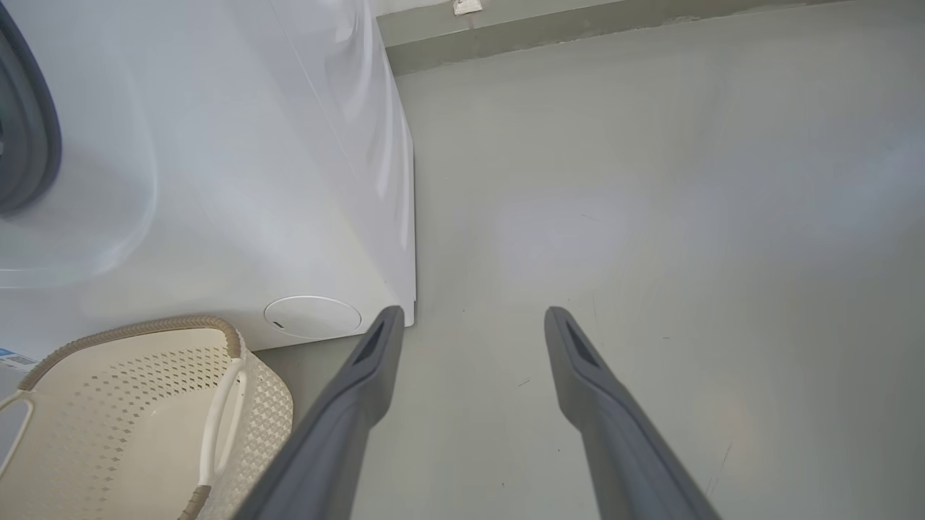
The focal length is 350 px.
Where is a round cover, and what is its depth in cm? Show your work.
Pixel: (313, 317)
Opposite edges: (264, 311), (360, 323)
Span in pixels = √((360 - 264)² + (323 - 311)²) = 97 px
True span ≈ 10.5 cm
Depth = focal length · true span / span in pixels = 350 · 10.5 / 97 = 37.9 cm
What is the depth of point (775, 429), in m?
0.320
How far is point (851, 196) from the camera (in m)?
0.454
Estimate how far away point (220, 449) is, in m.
0.287
